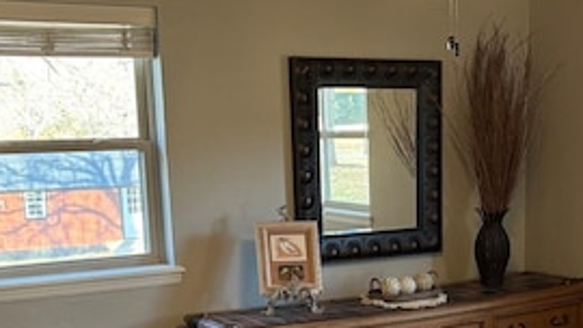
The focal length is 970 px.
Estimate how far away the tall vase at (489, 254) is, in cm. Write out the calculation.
Edge pixels: (492, 211), (492, 289)
Actual span ≈ 36.6 cm
Span in the image = 289 − 211 = 78 px
Depth = focal length × actual span / span in the image = 970 × 36.6 / 78 = 455.2 cm
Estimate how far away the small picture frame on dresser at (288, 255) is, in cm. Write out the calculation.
Edge pixels: (275, 221), (275, 298)
Actual span ≈ 31.2 cm
Span in the image = 298 − 221 = 77 px
Depth = focal length × actual span / span in the image = 970 × 31.2 / 77 = 393.0 cm
